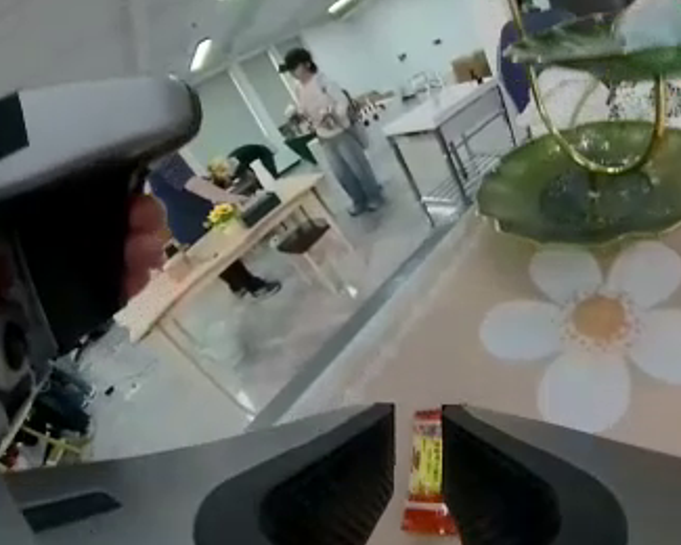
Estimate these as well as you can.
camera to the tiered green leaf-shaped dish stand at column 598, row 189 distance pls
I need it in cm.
24.5 cm
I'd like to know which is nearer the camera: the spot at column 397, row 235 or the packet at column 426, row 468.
the packet at column 426, row 468
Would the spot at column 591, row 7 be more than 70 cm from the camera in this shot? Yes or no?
yes
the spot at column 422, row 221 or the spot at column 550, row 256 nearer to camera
the spot at column 550, row 256
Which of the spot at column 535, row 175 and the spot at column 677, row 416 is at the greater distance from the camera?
the spot at column 535, row 175
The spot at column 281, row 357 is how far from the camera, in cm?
202.2 cm
